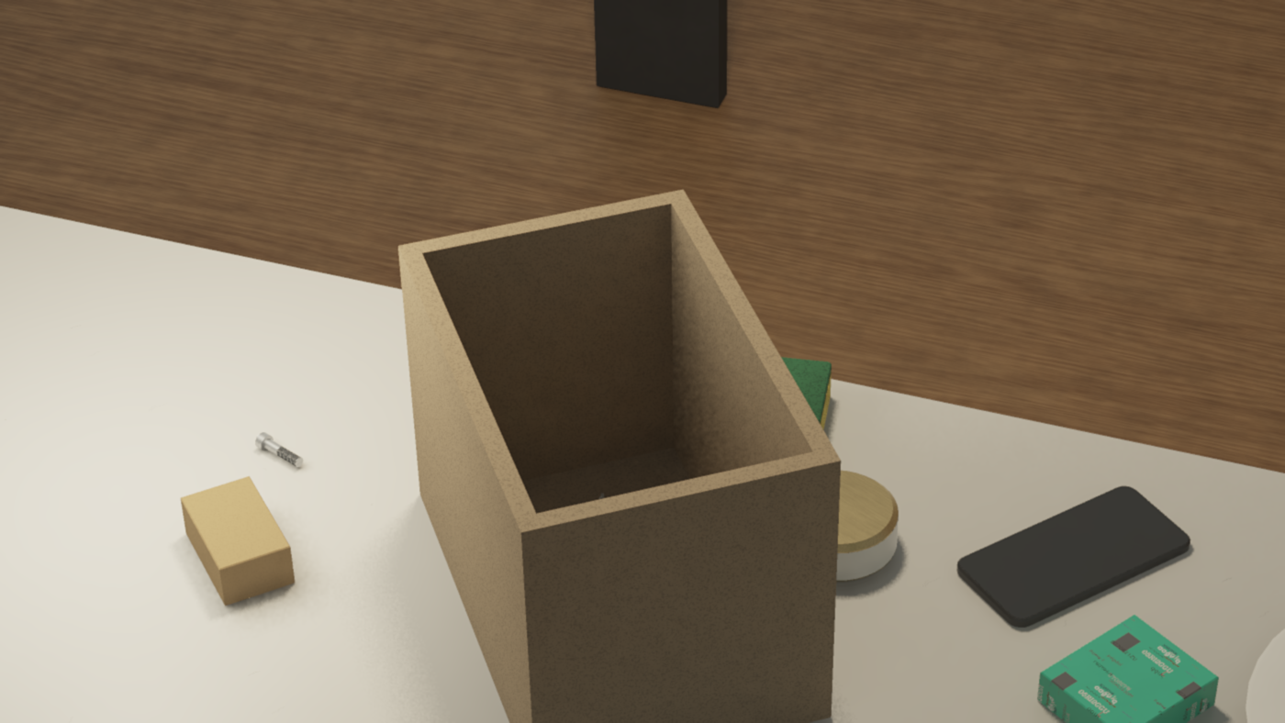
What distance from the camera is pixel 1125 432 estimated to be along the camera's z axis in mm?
3314

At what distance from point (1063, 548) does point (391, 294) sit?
578 millimetres

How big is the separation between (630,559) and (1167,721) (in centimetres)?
37.9

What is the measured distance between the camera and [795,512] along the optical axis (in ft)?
5.512

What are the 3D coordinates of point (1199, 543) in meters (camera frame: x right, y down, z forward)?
(0.387, 0.127, 1.928)

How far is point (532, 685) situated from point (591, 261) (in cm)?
32.7

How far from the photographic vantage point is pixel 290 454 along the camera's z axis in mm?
2003

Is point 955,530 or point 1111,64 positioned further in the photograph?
point 1111,64

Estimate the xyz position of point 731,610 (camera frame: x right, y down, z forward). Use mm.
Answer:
(55, 154, 1714)

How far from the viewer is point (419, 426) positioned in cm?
191.5

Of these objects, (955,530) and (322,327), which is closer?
(955,530)

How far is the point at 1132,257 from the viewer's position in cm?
358.8

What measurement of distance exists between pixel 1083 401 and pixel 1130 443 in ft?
4.463

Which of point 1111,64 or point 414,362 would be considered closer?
point 414,362

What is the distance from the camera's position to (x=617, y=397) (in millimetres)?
1967

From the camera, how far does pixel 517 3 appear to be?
410.6 cm

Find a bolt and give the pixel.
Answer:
(277, 449)

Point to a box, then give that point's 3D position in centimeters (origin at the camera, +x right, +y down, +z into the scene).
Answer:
[1128, 680], at (31.4, 20.6, 178.8)

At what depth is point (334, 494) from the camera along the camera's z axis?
1.983 m
